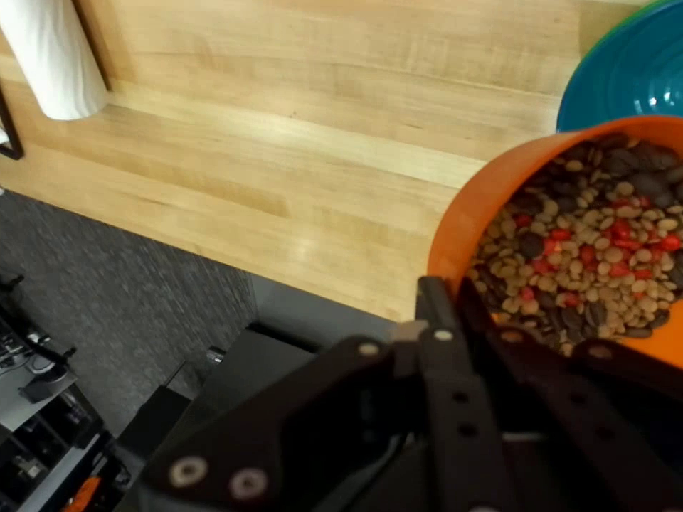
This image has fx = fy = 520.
Which one is more distant from the lens: point (601, 222) or point (122, 353)?
point (122, 353)
What's the distance to point (27, 432) from the camera position, in centimeters?
376
distance from camera to point (497, 314), in centimeters?
19
the depth at point (25, 432), in centimeters?
375
Of the two, point (71, 299) and point (486, 134), which is closest to the camera?
point (486, 134)
What is the Euclidean distance between point (486, 134) and point (71, 299), in centimeters?
353
